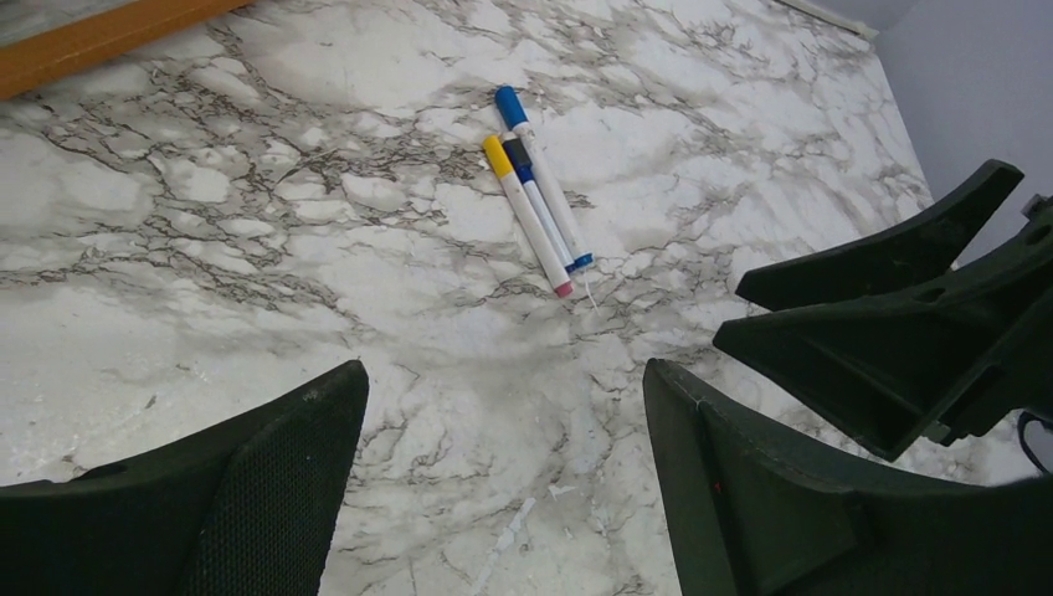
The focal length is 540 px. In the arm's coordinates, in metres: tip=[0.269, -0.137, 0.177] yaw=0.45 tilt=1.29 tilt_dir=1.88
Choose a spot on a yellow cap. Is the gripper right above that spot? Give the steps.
Yellow cap: pixel (492, 145)
Spot straight below the gripper: (375, 444)
Gap right in the picture: about 0.056 m
Gap up in the picture: about 0.205 m
Picture right, in the arm's axes = (cos(yaw), sin(yaw)) = (cos(0.45), sin(0.45)) = (0.900, 0.435)
Picture up, in the arm's axes = (-sin(yaw), cos(yaw)) = (-0.435, 0.900)
Move = gap right * picture right + gap up * picture up = 0.056 * (0.900, 0.435) + 0.205 * (-0.435, 0.900) = (-0.039, 0.209) m
Goal = tip + move = (0.269, -0.137) + (-0.039, 0.209) = (0.230, 0.072) m
Length of the move = sqrt((-0.039)^2 + 0.209^2) = 0.213 m
Lined up (within 0.02 m)? 0.213 >= 0.02, so no
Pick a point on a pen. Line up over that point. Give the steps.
Pen: pixel (558, 276)
Spot straight below the gripper: (375, 444)
Gap right in the picture: about 0.107 m
Gap up in the picture: about 0.116 m
Picture right, in the arm's axes = (cos(yaw), sin(yaw)) = (cos(0.45), sin(0.45)) = (0.900, 0.435)
Picture up, in the arm's axes = (-sin(yaw), cos(yaw)) = (-0.435, 0.900)
Move = gap right * picture right + gap up * picture up = 0.107 * (0.900, 0.435) + 0.116 * (-0.435, 0.900) = (0.046, 0.151) m
Goal = tip + move = (0.269, -0.137) + (0.046, 0.151) = (0.315, 0.014) m
Length of the move = sqrt(0.046^2 + 0.151^2) = 0.158 m
Lined up before moving (within 0.02 m)? 0.158 >= 0.02, so no
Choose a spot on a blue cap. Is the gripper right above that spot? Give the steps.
Blue cap: pixel (509, 108)
Spot straight below the gripper: (375, 444)
Gap right in the picture: about 0.067 m
Gap up in the picture: about 0.241 m
Picture right, in the arm's axes = (cos(yaw), sin(yaw)) = (cos(0.45), sin(0.45)) = (0.900, 0.435)
Picture up, in the arm's axes = (-sin(yaw), cos(yaw)) = (-0.435, 0.900)
Move = gap right * picture right + gap up * picture up = 0.067 * (0.900, 0.435) + 0.241 * (-0.435, 0.900) = (-0.045, 0.246) m
Goal = tip + move = (0.269, -0.137) + (-0.045, 0.246) = (0.224, 0.109) m
Length of the move = sqrt((-0.045)^2 + 0.246^2) = 0.250 m
Lined up (within 0.02 m)? 0.250 >= 0.02, so no
